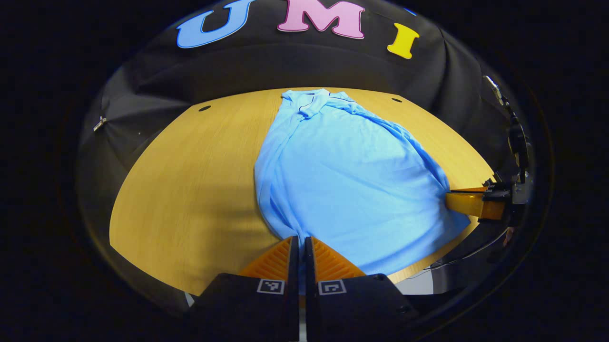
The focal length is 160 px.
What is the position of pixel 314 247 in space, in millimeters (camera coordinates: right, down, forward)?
(6, 69, 115)

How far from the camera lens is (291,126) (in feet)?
0.970

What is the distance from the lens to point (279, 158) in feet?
0.765

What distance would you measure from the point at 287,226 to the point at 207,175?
6.29 inches

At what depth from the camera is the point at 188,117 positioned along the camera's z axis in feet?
1.326

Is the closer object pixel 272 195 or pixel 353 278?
pixel 353 278

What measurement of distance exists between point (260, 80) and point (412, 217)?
2.293 ft

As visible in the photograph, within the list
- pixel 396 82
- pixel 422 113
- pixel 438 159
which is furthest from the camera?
pixel 396 82

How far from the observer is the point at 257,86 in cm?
53.0

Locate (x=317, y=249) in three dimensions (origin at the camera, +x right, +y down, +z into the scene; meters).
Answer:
(0.008, 0.070, 0.112)

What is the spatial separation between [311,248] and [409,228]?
0.124 metres

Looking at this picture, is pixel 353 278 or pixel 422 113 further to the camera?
pixel 422 113

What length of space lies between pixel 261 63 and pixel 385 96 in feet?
1.839

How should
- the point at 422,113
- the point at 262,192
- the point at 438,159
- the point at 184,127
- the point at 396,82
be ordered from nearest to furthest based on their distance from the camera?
the point at 262,192 → the point at 438,159 → the point at 184,127 → the point at 422,113 → the point at 396,82

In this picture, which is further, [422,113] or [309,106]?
[422,113]

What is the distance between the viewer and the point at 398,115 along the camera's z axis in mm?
397

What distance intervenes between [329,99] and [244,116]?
0.806 feet

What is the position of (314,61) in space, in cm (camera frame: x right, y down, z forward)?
(2.6, -51.5, 45.3)

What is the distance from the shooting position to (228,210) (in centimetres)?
16.6

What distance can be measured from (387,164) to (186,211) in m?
0.311

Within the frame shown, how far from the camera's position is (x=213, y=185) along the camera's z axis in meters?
0.192

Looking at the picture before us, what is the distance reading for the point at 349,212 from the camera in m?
0.169

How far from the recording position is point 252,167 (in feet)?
0.718
